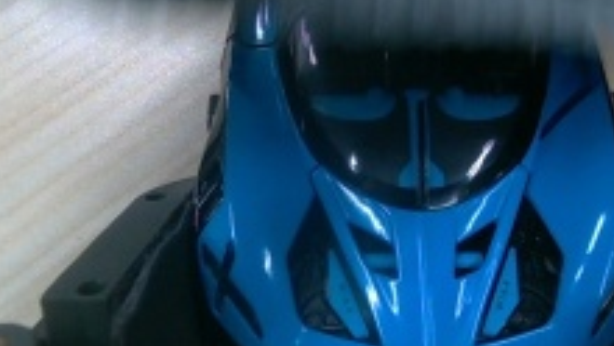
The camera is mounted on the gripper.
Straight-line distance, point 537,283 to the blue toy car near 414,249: 1.6 centimeters.
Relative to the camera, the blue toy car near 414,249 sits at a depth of 7.8 centimeters.
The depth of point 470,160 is 8.1 centimeters.
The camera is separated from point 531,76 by 8.6 centimeters.
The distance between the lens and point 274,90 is 8.9 centimeters.
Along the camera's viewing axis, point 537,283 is 7.5 centimeters out.
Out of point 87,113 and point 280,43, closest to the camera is point 280,43.
